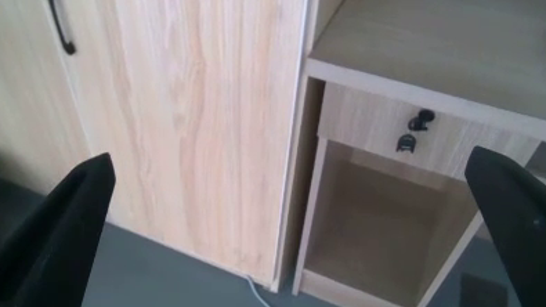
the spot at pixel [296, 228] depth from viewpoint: 90.2 cm
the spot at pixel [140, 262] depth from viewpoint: 103.7 cm
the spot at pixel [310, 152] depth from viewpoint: 77.5 cm
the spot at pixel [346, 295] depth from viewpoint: 96.1 cm
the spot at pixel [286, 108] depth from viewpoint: 65.0 cm
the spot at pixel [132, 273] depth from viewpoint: 101.7 cm
